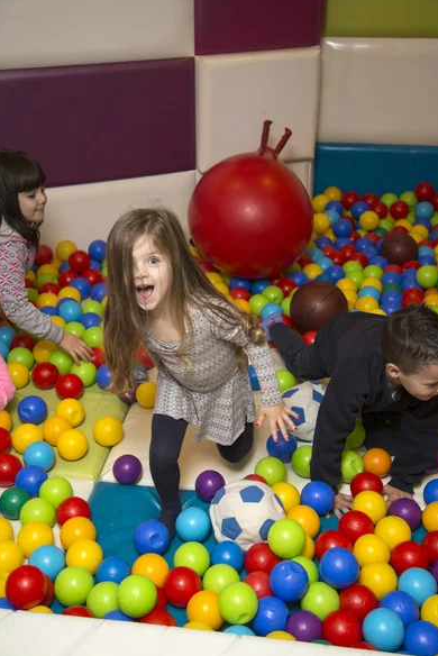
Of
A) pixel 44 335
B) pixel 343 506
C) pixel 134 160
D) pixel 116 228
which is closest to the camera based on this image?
pixel 116 228

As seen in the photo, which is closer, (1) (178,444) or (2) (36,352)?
(1) (178,444)

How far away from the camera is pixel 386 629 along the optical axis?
1.48 metres

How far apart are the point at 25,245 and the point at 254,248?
73cm

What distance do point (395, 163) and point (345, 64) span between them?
1.54 feet

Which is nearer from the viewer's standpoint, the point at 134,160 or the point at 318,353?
the point at 318,353

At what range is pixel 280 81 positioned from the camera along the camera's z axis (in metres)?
2.83

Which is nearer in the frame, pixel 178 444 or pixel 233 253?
pixel 178 444

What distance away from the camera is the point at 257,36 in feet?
9.01

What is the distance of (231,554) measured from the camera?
1.69m

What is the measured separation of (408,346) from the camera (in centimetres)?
163

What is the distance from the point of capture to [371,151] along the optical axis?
3.23m

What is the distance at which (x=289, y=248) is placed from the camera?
8.42 feet

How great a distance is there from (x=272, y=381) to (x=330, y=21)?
6.23ft

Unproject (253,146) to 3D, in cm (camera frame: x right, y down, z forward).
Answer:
(13, -68, 291)

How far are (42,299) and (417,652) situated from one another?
5.60 ft

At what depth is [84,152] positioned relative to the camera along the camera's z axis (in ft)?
9.01

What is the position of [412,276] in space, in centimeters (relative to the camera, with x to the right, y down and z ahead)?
(70, -18, 279)

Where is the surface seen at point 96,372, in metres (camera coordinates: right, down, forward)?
(-0.37, 0.13, 2.36)

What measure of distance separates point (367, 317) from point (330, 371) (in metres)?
0.18

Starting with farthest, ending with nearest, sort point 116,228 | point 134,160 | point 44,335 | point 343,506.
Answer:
point 134,160 > point 44,335 > point 343,506 > point 116,228

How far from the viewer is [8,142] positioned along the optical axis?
2614mm

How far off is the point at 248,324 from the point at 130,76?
138 cm
